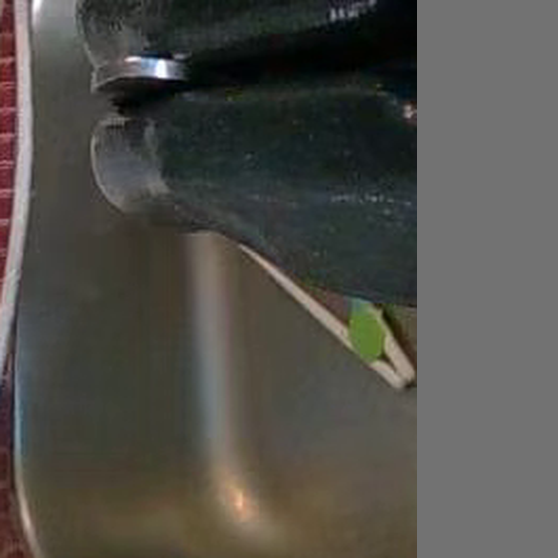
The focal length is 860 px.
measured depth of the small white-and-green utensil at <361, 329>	45.3 cm
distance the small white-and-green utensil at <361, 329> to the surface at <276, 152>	39.5 cm
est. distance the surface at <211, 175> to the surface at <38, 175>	43.4 cm
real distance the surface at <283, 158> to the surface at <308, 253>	0.9 cm
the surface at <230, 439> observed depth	50.6 cm
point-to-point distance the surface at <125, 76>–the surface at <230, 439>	43.9 cm
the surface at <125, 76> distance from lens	8.2 cm
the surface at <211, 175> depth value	7.4 cm
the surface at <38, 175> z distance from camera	49.4 cm
